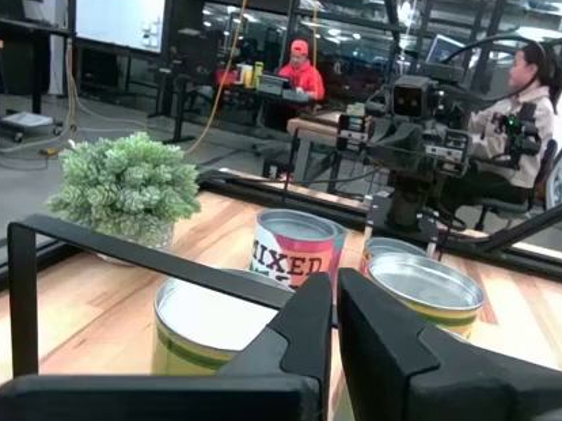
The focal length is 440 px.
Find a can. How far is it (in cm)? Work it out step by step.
Pixel: (293, 243)
Edge pixels: (254, 243), (332, 255)
Size in the image = √((332 − 254)² + (255 − 243)²) = 79 px
Real size ≈ 4.9 cm
Distance from the camera = focal length × real size ÷ size in the image = 440 × 4.9 ÷ 79 = 27.3 cm
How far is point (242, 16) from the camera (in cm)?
407.5
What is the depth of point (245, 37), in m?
4.22
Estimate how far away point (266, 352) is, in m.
0.06
